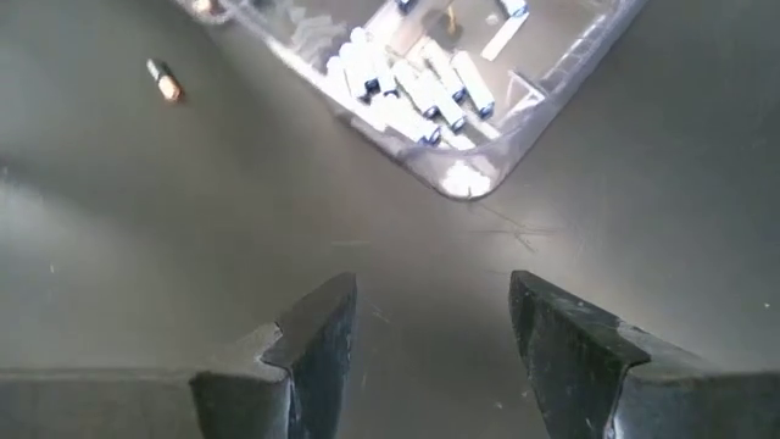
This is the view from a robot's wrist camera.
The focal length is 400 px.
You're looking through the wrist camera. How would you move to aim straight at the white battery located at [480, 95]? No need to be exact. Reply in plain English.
5 cm to the right and 4 cm up to line up with the white battery located at [480, 95].
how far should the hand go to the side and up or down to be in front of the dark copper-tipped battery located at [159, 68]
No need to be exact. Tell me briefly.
Translate 21 cm to the left and 6 cm up.
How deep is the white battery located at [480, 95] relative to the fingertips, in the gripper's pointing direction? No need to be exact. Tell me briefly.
I'd say 18 cm.
